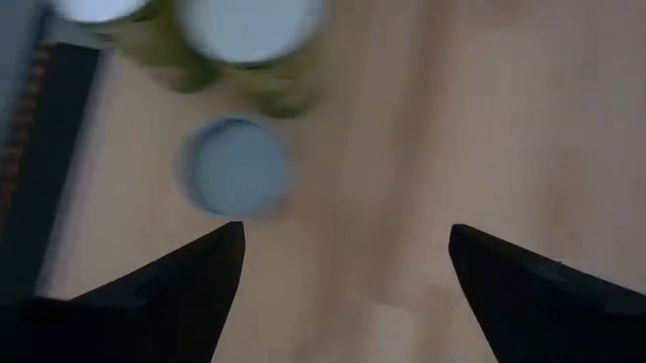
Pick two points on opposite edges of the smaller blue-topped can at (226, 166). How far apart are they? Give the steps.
Real span ≈ 6.3 cm
Edge pixels: (183, 166), (289, 166)
Span in pixels = 289 − 183 = 106 px
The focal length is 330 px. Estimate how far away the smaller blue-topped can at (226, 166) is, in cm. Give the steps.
Distance from the camera = focal length × real span ÷ span in pixels = 330 × 6.3 ÷ 106 = 19.6 cm
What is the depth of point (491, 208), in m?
0.28
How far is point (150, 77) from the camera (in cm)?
25.5
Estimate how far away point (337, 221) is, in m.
0.28
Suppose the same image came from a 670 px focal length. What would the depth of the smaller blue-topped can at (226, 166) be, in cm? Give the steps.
Distance from the camera = focal length × real span ÷ span in pixels = 670 × 6.3 ÷ 106 = 39.8 cm
